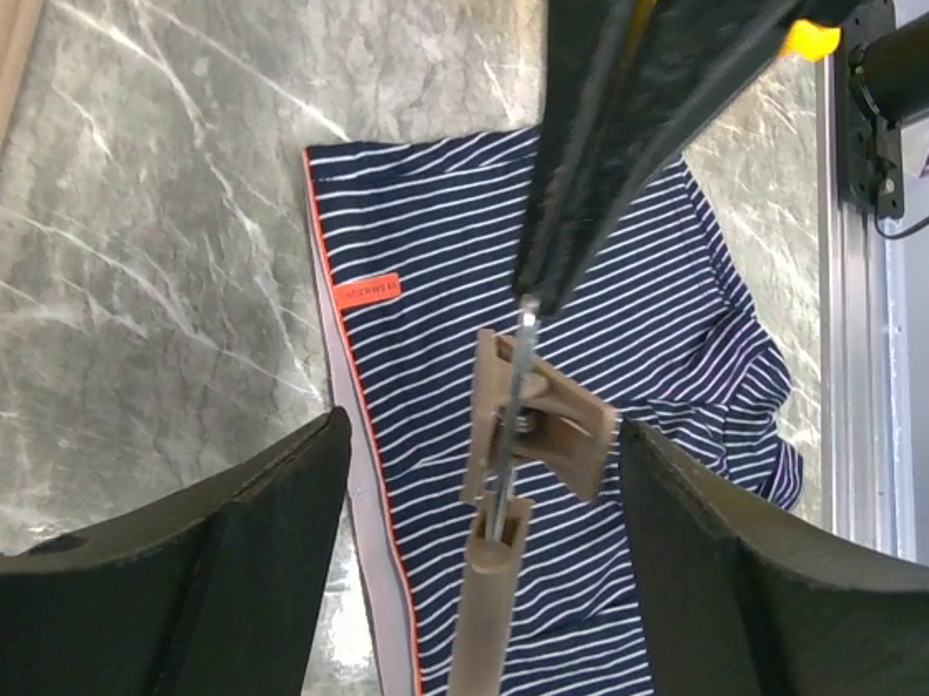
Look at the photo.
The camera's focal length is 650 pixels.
L/R offset to the fabric seen at (x=657, y=333) from the tips, in m? Format: JSON Positive means right.
Answer: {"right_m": 0.08}
What's the distance from my viewpoint to the fabric seen at (x=657, y=333), in m? Format: JSON
Answer: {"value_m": 0.35}
